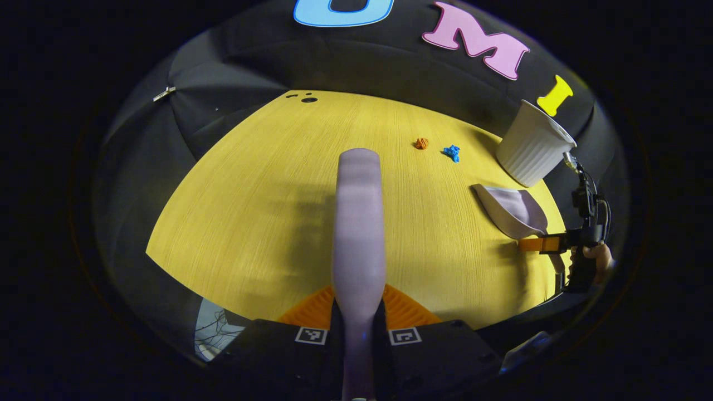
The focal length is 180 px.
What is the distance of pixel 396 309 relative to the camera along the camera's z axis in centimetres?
9.5

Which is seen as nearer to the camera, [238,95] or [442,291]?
[442,291]

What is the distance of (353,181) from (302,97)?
585mm

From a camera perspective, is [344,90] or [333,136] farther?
[344,90]

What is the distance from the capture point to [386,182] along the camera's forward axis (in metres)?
0.307

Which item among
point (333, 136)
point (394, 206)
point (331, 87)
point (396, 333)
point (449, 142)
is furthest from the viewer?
point (331, 87)

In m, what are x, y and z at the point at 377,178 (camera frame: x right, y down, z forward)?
(0.017, -0.022, 0.134)

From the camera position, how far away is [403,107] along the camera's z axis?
53.7cm

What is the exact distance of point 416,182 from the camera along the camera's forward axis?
31.6cm

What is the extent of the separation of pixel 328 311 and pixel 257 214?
0.667ft

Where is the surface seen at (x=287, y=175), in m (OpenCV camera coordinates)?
(-0.118, -0.054, 0.288)

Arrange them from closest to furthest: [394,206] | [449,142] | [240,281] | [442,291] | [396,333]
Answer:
[396,333], [240,281], [442,291], [394,206], [449,142]

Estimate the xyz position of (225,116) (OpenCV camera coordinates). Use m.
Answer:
(-0.488, -0.368, 0.455)

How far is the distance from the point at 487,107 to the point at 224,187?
33.94 inches

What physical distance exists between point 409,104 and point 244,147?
585 mm

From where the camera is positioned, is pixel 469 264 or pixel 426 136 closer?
pixel 469 264

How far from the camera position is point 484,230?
0.271 m

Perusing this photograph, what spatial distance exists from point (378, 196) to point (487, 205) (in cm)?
29.2

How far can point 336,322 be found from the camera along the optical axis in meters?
0.082

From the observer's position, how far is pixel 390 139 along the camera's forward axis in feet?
1.275

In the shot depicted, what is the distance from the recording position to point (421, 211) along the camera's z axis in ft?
0.911

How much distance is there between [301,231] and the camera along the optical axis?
0.765 ft

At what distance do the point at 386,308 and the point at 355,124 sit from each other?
44.0cm
